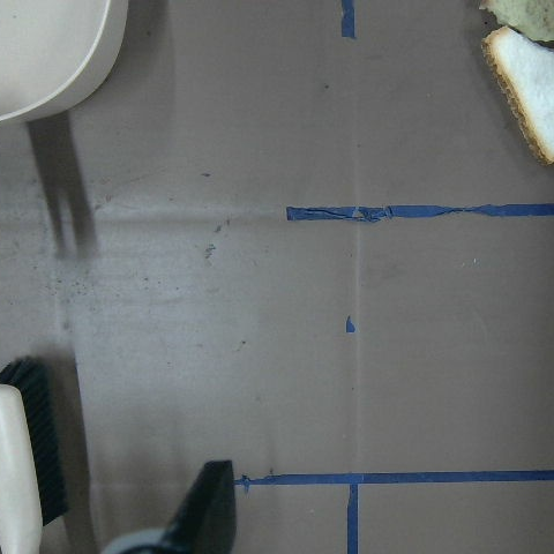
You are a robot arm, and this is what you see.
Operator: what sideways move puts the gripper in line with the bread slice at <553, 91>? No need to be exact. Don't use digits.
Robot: fourteen centimetres to the right
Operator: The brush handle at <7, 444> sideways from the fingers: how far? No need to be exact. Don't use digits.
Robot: twenty-nine centimetres to the left
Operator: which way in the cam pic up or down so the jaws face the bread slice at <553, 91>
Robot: up
